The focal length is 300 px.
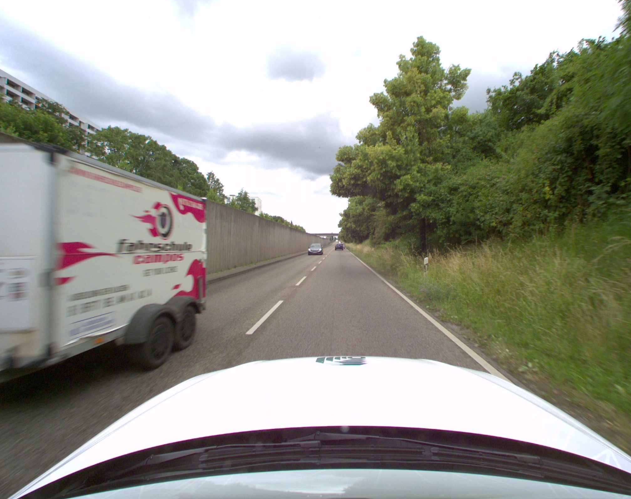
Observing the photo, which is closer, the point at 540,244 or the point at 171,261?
the point at 171,261

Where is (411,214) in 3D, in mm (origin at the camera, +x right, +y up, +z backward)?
(4372, 1530, -13310)

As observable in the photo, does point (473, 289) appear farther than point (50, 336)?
Yes

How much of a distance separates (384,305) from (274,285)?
5164mm

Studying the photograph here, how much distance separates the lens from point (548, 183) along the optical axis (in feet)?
25.0

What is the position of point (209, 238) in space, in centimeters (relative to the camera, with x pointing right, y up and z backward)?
(-202, 21, -611)

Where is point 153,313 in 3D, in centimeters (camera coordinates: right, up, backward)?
(-210, -82, -419)

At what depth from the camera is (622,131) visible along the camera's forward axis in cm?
417

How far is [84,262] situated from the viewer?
363 cm

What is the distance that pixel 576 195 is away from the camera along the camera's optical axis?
7.85 m

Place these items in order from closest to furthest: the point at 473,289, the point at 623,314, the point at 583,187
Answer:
the point at 623,314 → the point at 473,289 → the point at 583,187

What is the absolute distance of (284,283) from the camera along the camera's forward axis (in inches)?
466

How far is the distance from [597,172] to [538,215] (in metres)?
1.57

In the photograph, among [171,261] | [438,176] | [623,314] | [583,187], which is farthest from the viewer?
[438,176]

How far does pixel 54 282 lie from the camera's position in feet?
11.9

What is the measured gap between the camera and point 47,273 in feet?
11.9

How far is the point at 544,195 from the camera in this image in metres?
7.38

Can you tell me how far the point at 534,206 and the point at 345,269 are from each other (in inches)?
419

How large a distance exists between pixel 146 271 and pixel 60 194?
125 cm

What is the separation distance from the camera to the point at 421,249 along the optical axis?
15.0m

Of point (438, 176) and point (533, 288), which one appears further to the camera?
point (438, 176)

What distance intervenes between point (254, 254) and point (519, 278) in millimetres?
17250

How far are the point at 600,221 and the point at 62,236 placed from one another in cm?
974
